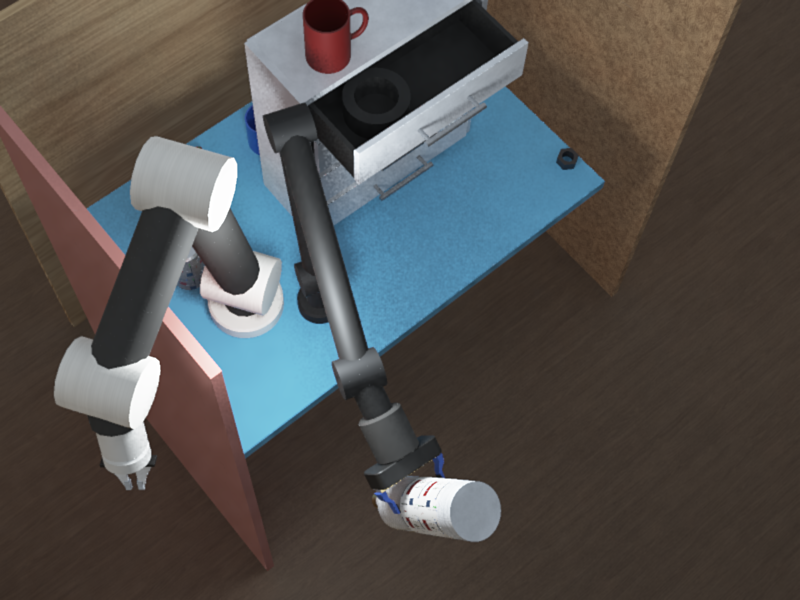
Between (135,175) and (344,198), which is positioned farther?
(344,198)

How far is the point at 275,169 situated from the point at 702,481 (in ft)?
4.613

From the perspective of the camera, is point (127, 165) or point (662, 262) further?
point (662, 262)

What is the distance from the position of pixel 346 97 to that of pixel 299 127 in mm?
175

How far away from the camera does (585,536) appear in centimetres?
295.4

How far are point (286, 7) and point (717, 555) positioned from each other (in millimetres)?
1649

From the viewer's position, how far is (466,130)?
2459 millimetres

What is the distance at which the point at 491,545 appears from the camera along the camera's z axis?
293.8 centimetres

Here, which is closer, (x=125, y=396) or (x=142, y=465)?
(x=125, y=396)

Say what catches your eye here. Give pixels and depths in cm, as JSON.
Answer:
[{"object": "mug", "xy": [330, 45], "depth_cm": 193.7}]

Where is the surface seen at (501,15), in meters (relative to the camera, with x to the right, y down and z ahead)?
(0.236, -0.662, 2.833)

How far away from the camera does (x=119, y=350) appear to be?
1733 mm

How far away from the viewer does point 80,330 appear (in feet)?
10.345

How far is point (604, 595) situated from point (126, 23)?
5.541 feet

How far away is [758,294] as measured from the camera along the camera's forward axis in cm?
325.5

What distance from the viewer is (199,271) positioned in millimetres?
2276

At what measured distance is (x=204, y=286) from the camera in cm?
217.5

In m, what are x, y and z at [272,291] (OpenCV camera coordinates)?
(-0.233, -0.016, 2.223)
